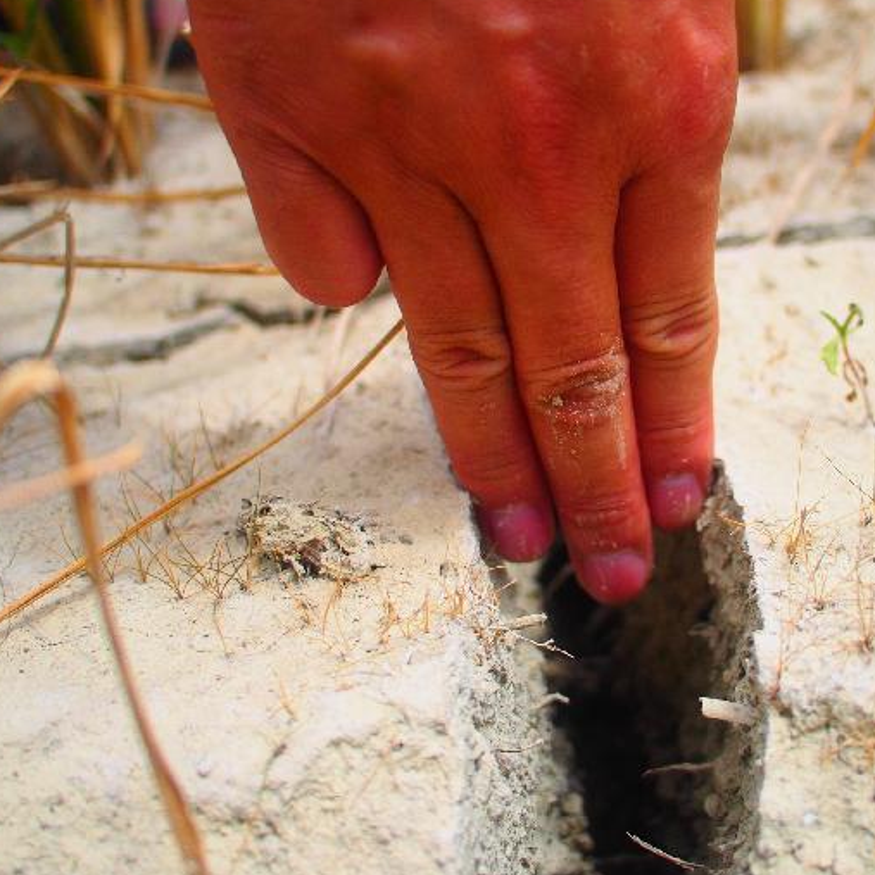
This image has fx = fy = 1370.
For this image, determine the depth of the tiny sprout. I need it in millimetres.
267 mm

